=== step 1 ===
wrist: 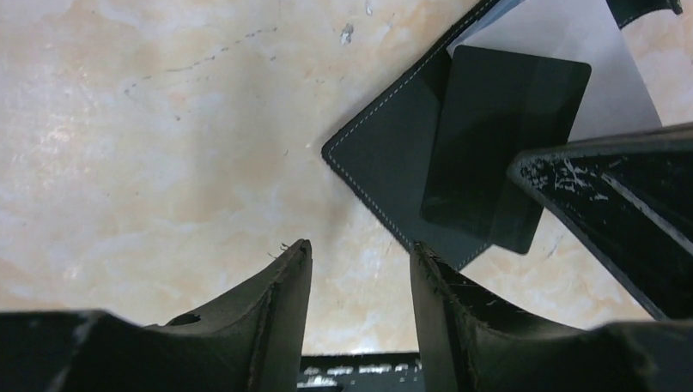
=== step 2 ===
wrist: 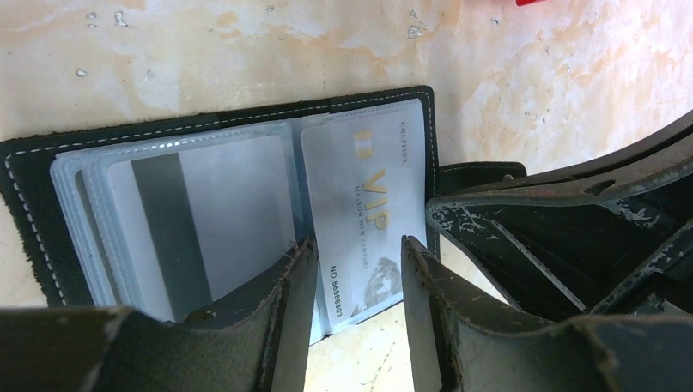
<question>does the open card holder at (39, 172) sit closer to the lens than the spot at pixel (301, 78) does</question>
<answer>Yes</answer>
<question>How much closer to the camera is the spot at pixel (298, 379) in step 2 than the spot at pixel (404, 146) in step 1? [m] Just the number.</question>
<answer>0.083</answer>
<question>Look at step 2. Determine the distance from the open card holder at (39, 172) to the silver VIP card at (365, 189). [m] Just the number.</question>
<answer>0.108</answer>
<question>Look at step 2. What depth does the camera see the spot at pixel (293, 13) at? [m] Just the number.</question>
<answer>0.135</answer>
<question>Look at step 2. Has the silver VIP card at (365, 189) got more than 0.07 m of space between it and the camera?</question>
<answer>Yes</answer>
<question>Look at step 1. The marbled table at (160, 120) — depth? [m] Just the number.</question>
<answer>0.162</answer>
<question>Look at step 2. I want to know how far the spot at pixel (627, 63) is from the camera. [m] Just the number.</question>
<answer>0.285</answer>
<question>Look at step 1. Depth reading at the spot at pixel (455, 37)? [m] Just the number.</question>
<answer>0.176</answer>
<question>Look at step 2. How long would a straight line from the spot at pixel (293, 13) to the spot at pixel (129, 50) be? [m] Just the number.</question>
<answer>0.056</answer>
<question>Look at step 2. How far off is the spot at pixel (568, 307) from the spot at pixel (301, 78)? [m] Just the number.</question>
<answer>0.136</answer>
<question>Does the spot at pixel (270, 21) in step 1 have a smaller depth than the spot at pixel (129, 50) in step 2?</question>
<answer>No</answer>
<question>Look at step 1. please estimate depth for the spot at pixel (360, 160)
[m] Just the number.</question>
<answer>0.181</answer>
